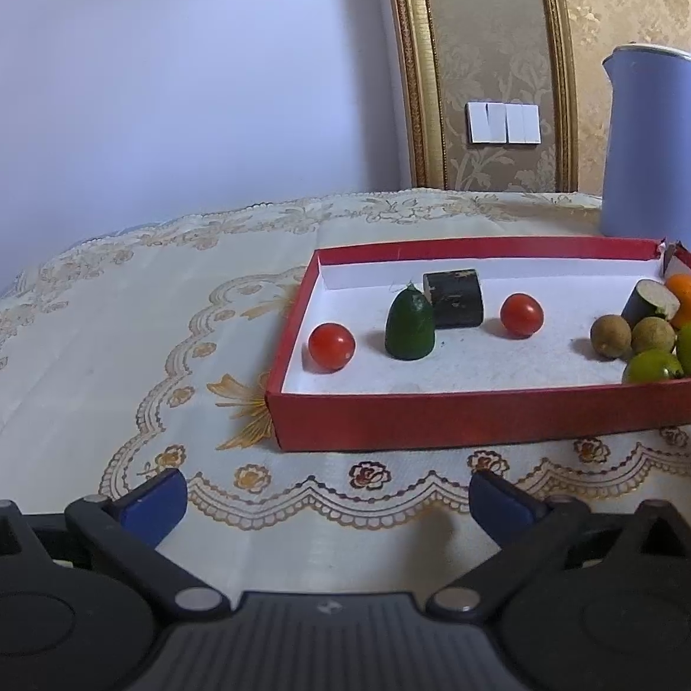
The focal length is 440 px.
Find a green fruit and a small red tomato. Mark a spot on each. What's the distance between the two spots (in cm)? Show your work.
Green fruit: at (411, 331), depth ~ 24.5 cm
Small red tomato: at (332, 345), depth ~ 24.4 cm
Gap across the image ~ 4.5 cm
Depth gap = 24.5 - 24.4 = 0.1 cm
Distance = sqrt(gap across the image**2 + depth gap**2) = sqrt(4.5**2 + 0.1**2) = 4.5 cm
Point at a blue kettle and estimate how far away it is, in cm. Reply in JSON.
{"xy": [664, 187], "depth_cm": 32.4}
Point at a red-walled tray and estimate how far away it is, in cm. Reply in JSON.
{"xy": [552, 390], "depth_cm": 16.6}
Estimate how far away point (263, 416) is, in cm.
22.7
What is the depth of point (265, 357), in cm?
27.7
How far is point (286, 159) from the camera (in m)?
0.877
